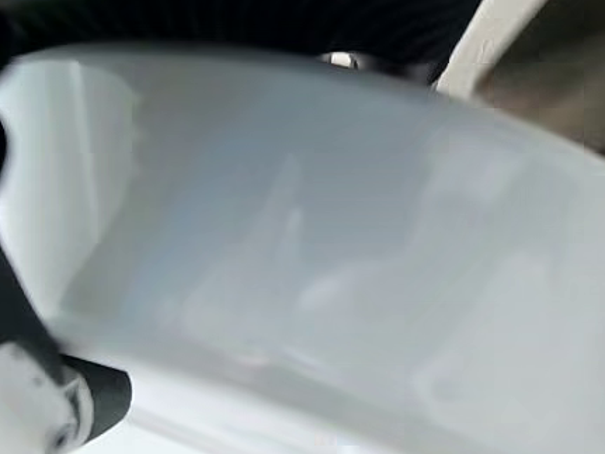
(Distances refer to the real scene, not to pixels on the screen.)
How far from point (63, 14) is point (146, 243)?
3.8cm

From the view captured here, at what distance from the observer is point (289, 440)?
16.4cm

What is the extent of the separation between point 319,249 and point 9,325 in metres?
0.050

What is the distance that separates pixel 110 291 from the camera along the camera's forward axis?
0.082 meters

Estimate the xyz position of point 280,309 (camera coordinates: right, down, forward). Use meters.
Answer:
(-0.004, 0.014, 0.076)

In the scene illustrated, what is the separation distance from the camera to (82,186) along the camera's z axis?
0.080 m

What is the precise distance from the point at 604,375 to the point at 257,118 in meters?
0.075

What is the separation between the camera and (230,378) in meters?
0.078

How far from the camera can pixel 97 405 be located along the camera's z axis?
89 mm

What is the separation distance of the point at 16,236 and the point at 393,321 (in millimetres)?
72

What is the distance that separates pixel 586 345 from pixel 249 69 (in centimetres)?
7.4

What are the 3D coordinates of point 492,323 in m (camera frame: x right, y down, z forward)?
(0.032, 0.017, 0.076)

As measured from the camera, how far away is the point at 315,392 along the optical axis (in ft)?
0.251

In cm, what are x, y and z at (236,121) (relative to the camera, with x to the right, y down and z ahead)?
(-1.1, -1.7, 7.2)

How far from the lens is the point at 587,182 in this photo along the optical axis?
2.88 inches

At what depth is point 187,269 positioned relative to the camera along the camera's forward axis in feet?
0.254

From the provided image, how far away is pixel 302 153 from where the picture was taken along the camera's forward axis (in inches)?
2.86

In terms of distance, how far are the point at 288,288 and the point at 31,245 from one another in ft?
0.167
